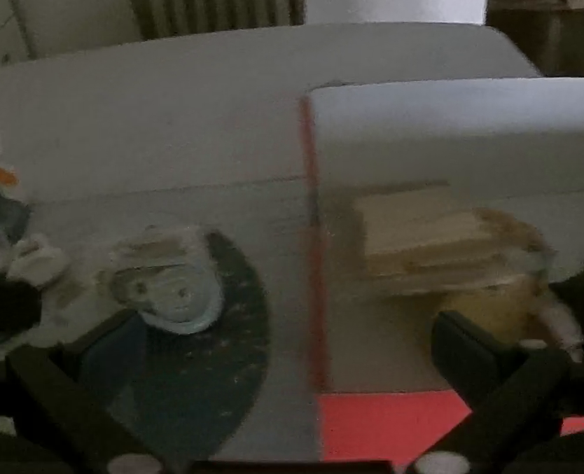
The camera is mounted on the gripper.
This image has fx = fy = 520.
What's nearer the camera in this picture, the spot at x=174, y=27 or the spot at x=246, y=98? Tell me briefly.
It looks like the spot at x=246, y=98 is nearer.
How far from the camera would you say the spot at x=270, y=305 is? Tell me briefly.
348 mm from the camera.
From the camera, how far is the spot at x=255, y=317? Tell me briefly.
It's roughly 342 mm from the lens.
